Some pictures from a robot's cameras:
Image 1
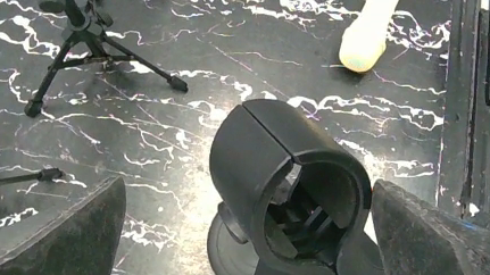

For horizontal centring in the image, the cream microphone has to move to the left.
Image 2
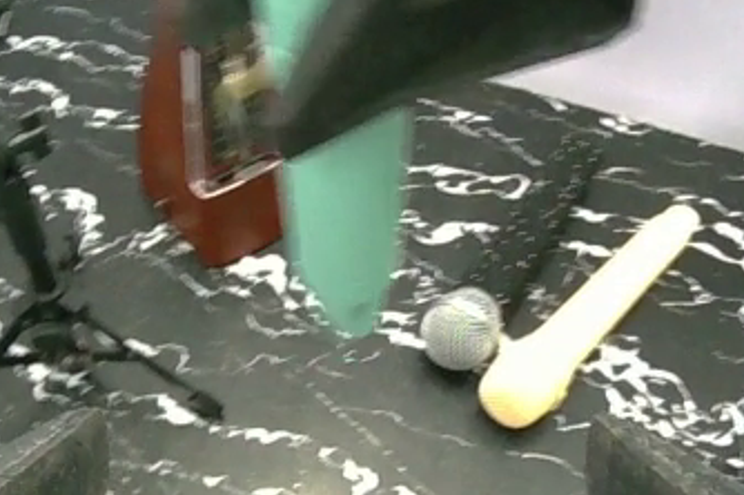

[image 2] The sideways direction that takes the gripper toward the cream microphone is right.
